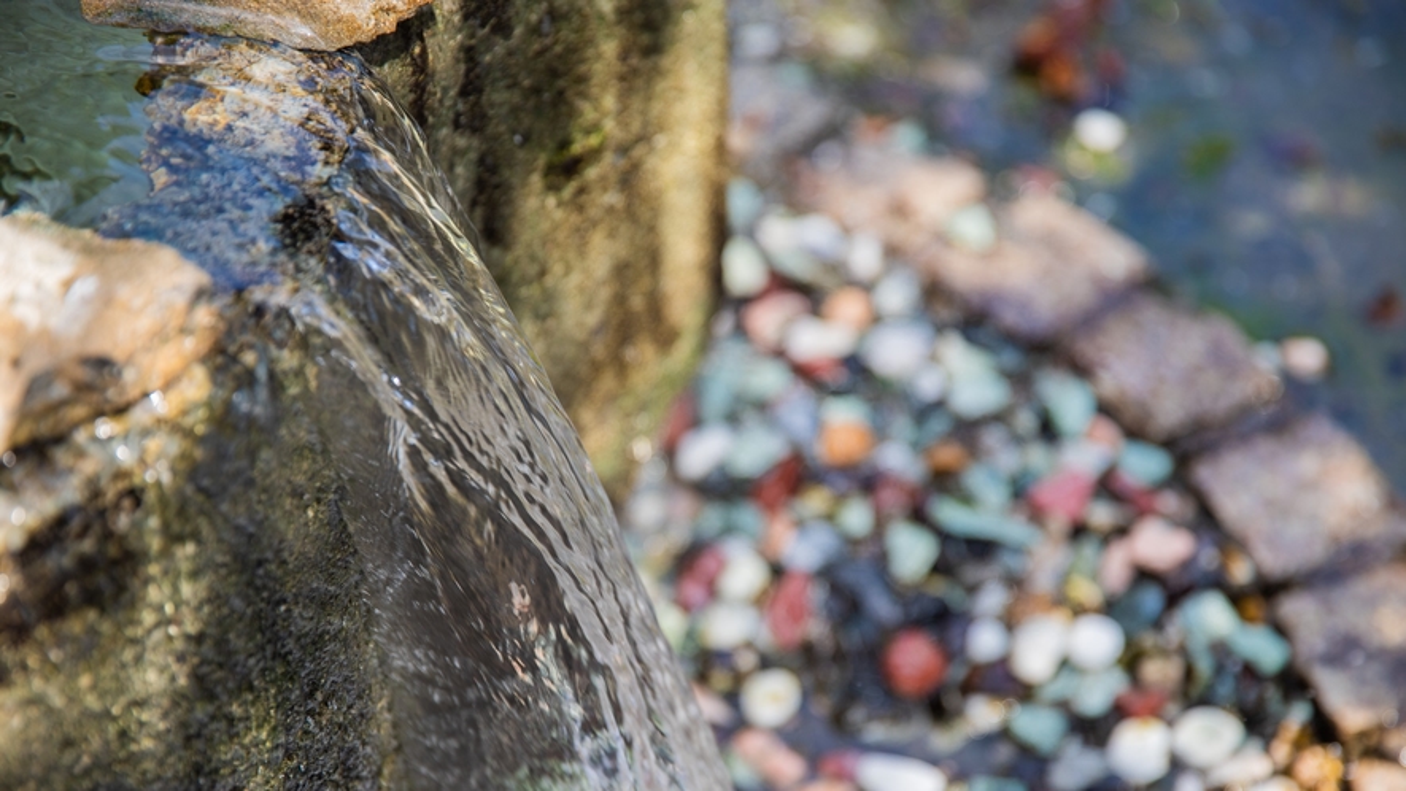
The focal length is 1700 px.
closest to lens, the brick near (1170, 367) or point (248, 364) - point (248, 364)
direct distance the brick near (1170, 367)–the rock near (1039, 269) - 8 centimetres
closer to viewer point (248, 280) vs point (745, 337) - point (248, 280)
